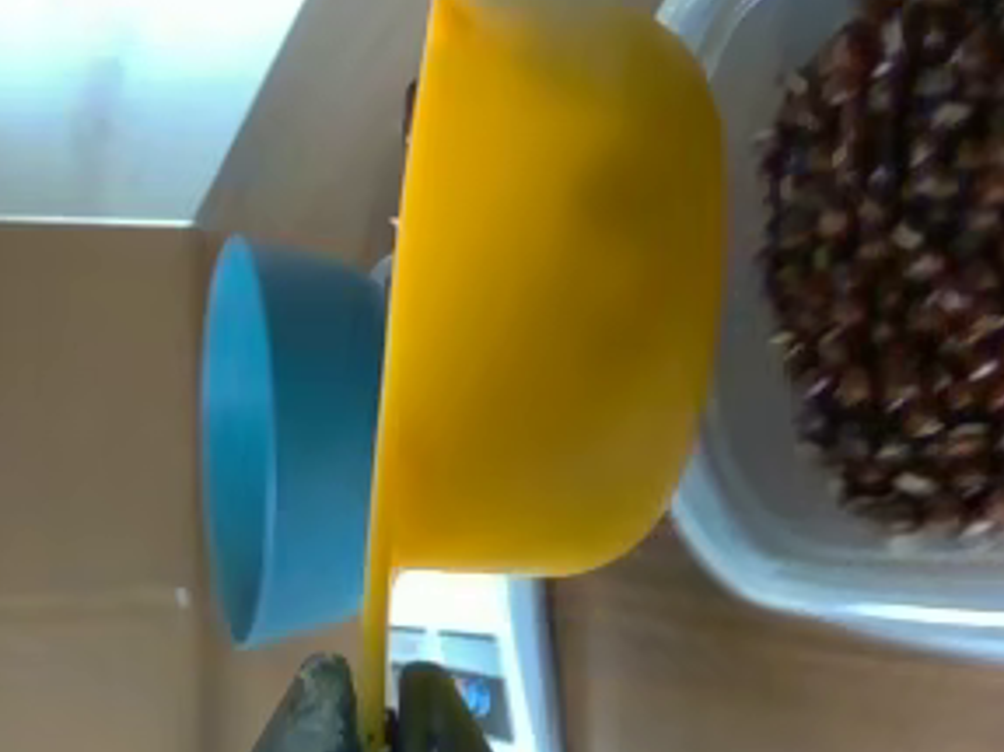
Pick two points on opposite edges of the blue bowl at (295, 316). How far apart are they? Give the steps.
Real size: about 14.6 cm
Edges: (268, 640), (300, 253)
Size in pixels = sqrt((300 - 268)^2 + (640 - 253)^2) = 388 px
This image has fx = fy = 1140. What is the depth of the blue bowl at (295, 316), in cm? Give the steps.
Depth = focal length * real size / size in pixels = 1140 * 14.6 / 388 = 42.9 cm
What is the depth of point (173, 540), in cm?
123.6
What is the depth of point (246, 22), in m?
0.851
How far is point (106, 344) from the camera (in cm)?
125.9
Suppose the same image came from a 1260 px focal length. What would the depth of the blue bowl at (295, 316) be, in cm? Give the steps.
Depth = focal length * real size / size in pixels = 1260 * 14.6 / 388 = 47.4 cm
